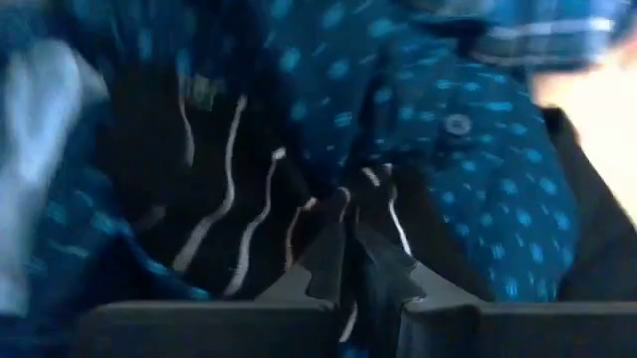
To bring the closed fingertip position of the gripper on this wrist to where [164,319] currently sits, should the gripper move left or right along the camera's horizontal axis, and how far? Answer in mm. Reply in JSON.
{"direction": "left", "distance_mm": 27}

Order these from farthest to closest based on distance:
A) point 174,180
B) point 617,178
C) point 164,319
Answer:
point 617,178 > point 174,180 > point 164,319

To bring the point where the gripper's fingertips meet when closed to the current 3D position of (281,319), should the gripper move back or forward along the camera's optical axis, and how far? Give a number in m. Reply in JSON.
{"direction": "back", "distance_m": 0.075}

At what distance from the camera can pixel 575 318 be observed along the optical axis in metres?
0.035

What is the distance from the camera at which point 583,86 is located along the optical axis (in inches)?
10.67

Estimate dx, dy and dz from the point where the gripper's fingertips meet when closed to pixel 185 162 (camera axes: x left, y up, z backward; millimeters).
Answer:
(73, 28, -41)

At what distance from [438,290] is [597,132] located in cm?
31.5

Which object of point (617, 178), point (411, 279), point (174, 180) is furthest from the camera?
point (617, 178)

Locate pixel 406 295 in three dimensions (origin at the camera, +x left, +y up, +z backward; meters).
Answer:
(-0.016, -0.022, -0.061)

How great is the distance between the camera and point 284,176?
0.158m

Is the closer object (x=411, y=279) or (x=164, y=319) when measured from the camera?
(x=164, y=319)

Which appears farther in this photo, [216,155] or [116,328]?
[216,155]

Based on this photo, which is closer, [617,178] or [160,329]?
[160,329]

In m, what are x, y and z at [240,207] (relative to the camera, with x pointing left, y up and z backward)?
(0.038, -0.012, -0.152)

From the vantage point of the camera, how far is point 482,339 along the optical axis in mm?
37

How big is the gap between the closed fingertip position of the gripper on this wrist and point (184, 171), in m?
0.087

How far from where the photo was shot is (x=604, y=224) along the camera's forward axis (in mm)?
208

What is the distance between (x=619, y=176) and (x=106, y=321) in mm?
390

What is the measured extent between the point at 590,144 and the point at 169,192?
0.332 m

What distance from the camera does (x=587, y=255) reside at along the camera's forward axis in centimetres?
20.0

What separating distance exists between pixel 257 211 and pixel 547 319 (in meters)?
0.131

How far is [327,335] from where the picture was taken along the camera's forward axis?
0.035 meters

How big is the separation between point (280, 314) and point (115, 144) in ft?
0.472

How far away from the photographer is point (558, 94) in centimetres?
26.2

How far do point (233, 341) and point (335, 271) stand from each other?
0.123 feet

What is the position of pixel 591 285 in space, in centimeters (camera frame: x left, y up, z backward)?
(-16.2, -6.2, -19.1)

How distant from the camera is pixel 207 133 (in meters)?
0.155
